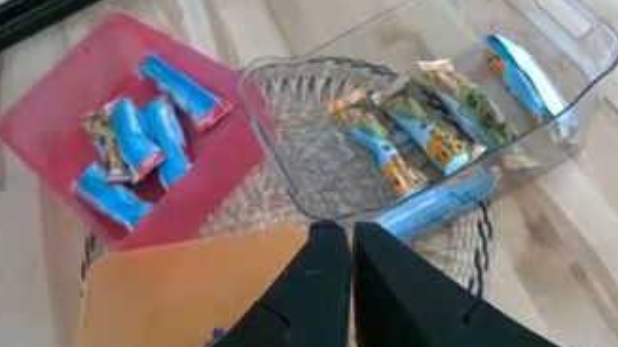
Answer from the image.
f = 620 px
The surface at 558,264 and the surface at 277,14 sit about 399 mm from each other.
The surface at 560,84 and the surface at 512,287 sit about 188 mm from each other.
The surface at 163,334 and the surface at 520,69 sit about 374 mm from each other.
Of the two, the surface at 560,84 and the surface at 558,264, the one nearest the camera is the surface at 558,264.
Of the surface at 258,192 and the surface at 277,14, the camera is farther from the surface at 277,14.
